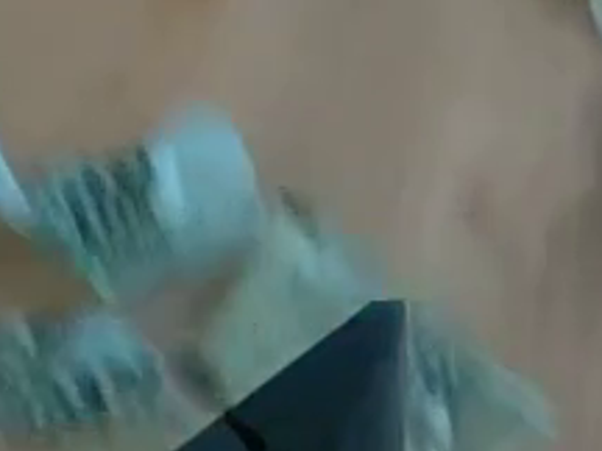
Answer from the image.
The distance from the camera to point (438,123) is 16.3 cm.
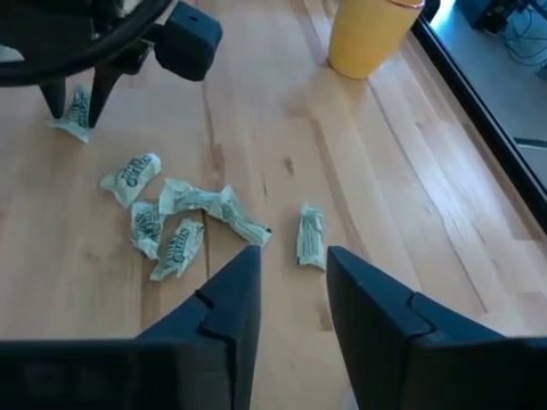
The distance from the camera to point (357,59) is 44.2 cm.
